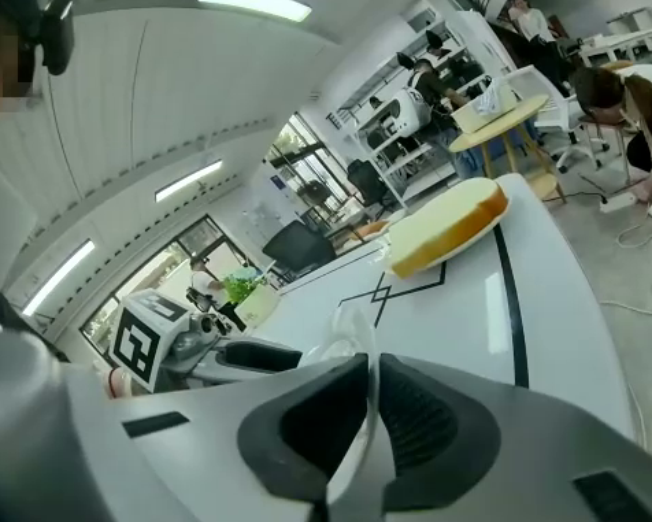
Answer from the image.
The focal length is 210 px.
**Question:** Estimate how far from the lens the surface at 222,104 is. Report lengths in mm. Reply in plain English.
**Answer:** The surface at 222,104 is at a depth of 2397 millimetres.

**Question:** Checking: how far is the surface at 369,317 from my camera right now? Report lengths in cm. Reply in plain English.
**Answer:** The surface at 369,317 lies at roughly 22.2 centimetres from the camera.

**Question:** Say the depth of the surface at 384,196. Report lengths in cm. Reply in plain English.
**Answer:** The distance from the camera to the surface at 384,196 is 342.4 centimetres.

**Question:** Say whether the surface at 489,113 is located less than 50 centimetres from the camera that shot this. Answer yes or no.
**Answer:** No

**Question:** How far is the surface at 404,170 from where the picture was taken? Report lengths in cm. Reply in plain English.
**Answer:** The range from the camera to the surface at 404,170 is 320.1 centimetres.

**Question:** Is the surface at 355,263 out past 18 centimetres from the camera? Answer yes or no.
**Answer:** Yes

